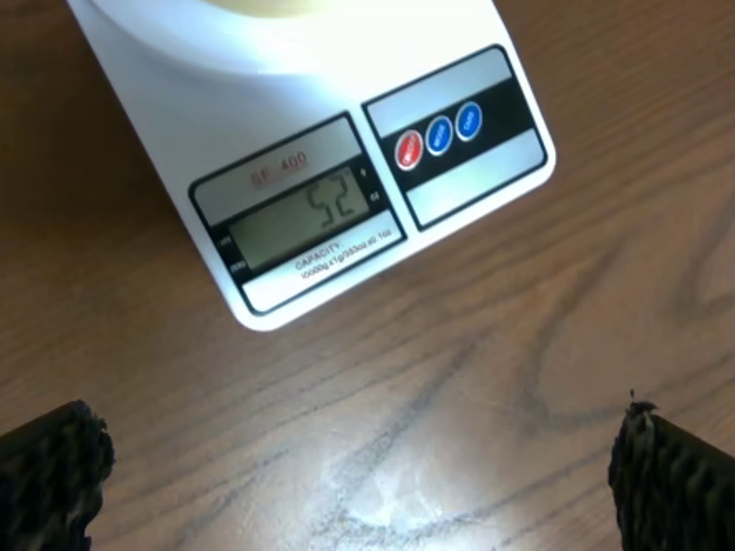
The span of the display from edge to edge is 0.02 m.
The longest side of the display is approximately 0.05 m.
